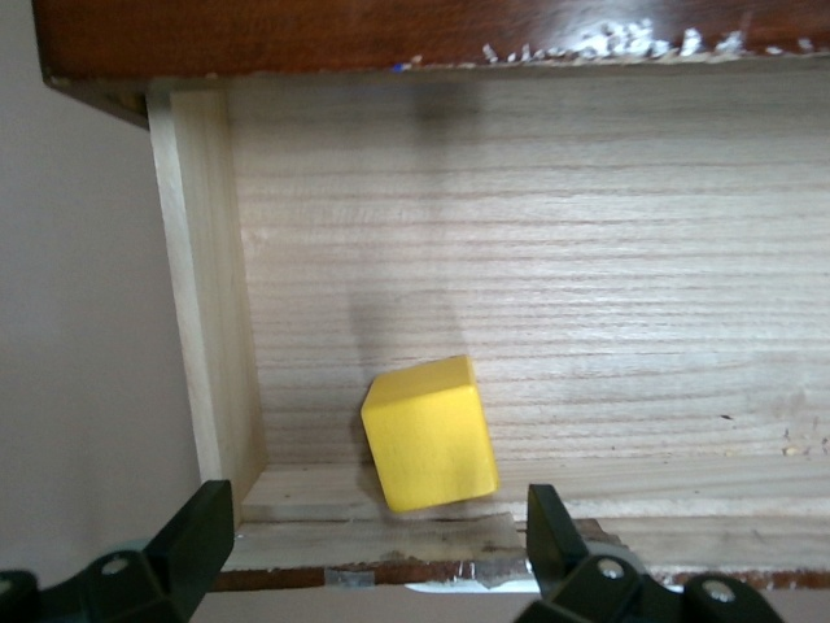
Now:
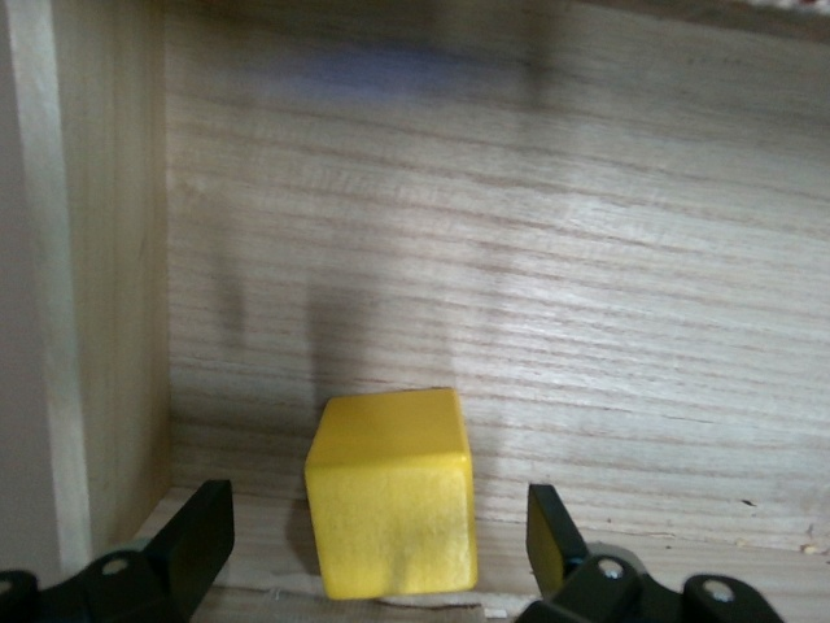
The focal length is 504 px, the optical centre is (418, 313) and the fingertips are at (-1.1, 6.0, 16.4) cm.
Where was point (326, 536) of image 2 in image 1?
[383, 462]
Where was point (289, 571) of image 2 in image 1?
[362, 503]
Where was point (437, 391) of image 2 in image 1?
[454, 358]
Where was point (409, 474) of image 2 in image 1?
[434, 407]
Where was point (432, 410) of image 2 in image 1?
[450, 368]
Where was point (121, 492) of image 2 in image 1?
[237, 458]
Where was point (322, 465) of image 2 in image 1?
[372, 406]
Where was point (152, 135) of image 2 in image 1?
[230, 206]
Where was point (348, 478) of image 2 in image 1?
[392, 414]
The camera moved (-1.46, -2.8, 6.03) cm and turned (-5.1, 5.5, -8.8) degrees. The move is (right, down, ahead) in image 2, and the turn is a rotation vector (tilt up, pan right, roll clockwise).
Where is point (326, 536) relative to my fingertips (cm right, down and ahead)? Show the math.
Same point in image 1: (383, 462)
Lens distortion: small
Corrected for the turn = (383, 462) rotated by (5.1, -5.5, 8.8) degrees = (316, 405)
Parallax in y = 405 - 536 = -131 px
Pixels from centre = 405 - 313 = 92 px
Depth = (focal length × move down - pixels from centre × move ahead) / parallax = (504 × (-2.8) - 92 × 6.03) / (-131) = (-1411.2 - 554.76) / (-131) = -1965.96 / (-131) = 15.0 cm
Right of the camera = (x - centre x) × depth / focal length = (326 - 418) × 15.0 / 504 = -2.7 cm
Down from the camera = (y - centre y) × depth / focal length = (536 - 313) × 15.0 / 504 = 6.6 cm
From the fingertips = (right, down, depth) - fingertips = (-2.7, 6.6, 15.0) - (-1.1, 6.0, 16.4) = (-1.6, 0.6, -1.4) cm
Between the fingers? yes
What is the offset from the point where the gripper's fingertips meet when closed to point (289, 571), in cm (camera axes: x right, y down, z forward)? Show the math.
Same point in image 1: (362, 503)
Lens distortion: small
Corrected for the turn = (362, 503) rotated by (5.1, -5.5, 8.8) degrees = (290, 442)
Parallax in y = 442 - 571 = -129 px
Pixels from centre = 442 - 313 = 129 px
Depth = (focal length × move down - pixels from centre × move ahead) / parallax = (504 × (-2.8) - 129 × 6.03) / (-129) = (-1411.2 - 777.87) / (-129) = -2189.07 / (-129) = 17.0 cm
Right of the camera = (x - centre x) × depth / focal length = (289 - 418) × 17.0 / 504 = -4.4 cm
Down from the camera = (y - centre y) × depth / focal length = (571 - 313) × 17.0 / 504 = 8.7 cm
From the fingertips = (right, down, depth) - fingertips = (-4.4, 8.7, 17.0) - (-1.1, 6.0, 16.4) = (-3.3, 2.7, 0.6) cm
Between the fingers? no
